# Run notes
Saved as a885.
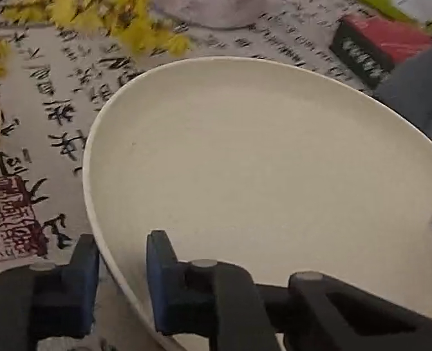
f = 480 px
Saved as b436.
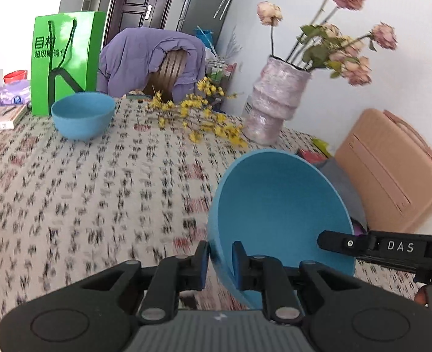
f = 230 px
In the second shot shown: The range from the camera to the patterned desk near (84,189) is thirty-four centimetres.
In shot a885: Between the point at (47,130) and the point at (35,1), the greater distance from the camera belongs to the point at (35,1).
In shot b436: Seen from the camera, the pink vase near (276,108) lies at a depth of fifty-seven centimetres.
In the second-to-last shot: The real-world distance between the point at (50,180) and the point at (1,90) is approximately eight centimetres.
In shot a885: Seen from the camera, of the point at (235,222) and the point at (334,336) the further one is the point at (235,222).
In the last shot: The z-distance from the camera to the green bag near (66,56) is forty centimetres.
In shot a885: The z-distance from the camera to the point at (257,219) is twenty-two centimetres.
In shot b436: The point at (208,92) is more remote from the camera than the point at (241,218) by twenty-nine centimetres.
